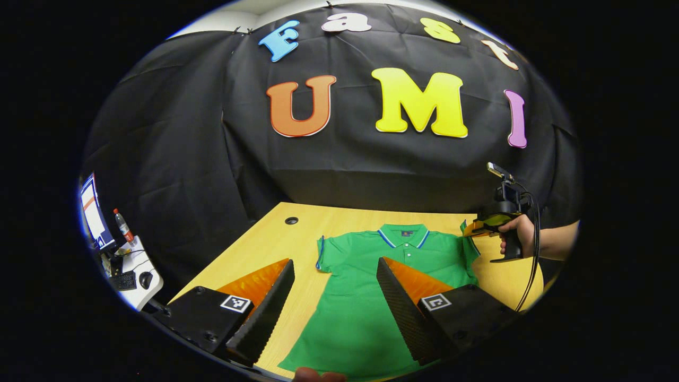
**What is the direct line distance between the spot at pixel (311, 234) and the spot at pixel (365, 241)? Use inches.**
6.9 inches

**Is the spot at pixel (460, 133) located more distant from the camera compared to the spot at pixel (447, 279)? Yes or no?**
yes

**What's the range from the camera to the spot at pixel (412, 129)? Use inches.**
19.5 inches

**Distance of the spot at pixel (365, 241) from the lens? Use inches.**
19.1 inches

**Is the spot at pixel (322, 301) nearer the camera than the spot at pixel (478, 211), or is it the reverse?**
the spot at pixel (322, 301)

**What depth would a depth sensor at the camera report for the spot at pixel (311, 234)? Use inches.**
21.0 inches

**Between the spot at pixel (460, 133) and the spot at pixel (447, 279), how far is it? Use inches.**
20.3 inches

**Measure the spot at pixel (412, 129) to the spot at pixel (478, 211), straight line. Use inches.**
19.1 inches

